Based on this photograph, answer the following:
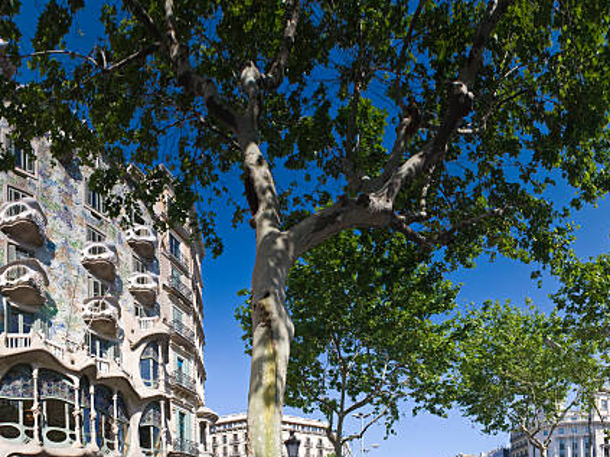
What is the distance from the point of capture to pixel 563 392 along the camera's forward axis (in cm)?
4165

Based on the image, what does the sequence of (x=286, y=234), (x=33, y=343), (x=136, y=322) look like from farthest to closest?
(x=136, y=322)
(x=33, y=343)
(x=286, y=234)

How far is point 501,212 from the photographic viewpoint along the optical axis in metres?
12.1

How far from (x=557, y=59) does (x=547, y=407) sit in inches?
1352

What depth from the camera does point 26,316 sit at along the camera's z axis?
2982 centimetres

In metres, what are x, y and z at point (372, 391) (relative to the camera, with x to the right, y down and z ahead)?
(2.88, 6.92, 31.44)

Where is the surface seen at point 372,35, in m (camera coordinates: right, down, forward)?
(1.06, -3.02, 11.55)

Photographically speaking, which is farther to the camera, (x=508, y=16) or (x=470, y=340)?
(x=470, y=340)

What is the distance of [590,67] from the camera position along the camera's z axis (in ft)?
36.5

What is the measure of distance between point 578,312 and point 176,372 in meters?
20.9

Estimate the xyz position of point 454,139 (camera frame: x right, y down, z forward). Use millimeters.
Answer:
(2673, -1594, 13103)

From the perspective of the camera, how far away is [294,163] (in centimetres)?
1384

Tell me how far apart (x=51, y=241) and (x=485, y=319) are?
24107mm

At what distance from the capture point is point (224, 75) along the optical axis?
1282 cm

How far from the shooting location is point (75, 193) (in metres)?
34.5

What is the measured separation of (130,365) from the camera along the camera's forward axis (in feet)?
114

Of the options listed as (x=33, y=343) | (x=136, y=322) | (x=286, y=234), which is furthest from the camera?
(x=136, y=322)

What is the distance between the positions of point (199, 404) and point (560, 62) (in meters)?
34.7

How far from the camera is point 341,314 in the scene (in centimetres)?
2733

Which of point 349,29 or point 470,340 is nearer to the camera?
point 349,29

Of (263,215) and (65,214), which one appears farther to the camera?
(65,214)

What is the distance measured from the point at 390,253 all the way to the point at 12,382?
1960 cm

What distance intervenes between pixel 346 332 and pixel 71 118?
18414mm
